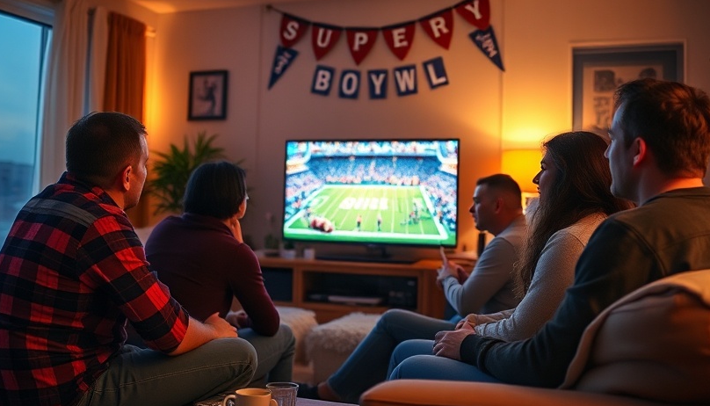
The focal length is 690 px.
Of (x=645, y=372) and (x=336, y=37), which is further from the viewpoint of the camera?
(x=336, y=37)

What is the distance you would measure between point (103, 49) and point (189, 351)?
3.54 m

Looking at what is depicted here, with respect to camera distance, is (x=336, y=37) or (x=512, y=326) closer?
(x=512, y=326)

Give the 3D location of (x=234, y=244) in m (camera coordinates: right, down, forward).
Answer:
(-0.41, 0.14, 2.33)

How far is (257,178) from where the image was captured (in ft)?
17.2

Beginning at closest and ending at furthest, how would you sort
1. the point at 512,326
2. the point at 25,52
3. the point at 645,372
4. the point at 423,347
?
the point at 645,372 → the point at 512,326 → the point at 423,347 → the point at 25,52

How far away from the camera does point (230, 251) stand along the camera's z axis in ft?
7.57

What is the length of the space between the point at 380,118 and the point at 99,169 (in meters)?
3.35

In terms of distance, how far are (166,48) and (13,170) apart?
1.61m

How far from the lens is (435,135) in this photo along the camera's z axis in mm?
4821

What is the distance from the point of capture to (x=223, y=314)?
2.41 metres

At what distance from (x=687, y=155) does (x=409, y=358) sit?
0.85 metres

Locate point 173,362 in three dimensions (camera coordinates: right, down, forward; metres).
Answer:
(-0.48, 0.42, 1.84)

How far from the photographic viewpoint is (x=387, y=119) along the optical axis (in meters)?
4.95

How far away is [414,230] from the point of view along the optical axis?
4.57 meters

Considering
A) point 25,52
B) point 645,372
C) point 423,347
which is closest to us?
point 645,372

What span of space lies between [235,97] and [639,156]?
14.1 feet

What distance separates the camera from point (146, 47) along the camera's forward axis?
211 inches

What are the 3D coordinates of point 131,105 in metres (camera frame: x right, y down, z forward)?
(-1.65, -0.72, 5.10)

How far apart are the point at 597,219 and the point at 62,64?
3877 mm

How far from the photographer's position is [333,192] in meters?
4.76

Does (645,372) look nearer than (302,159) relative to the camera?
Yes

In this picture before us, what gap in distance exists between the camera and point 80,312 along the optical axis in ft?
5.34
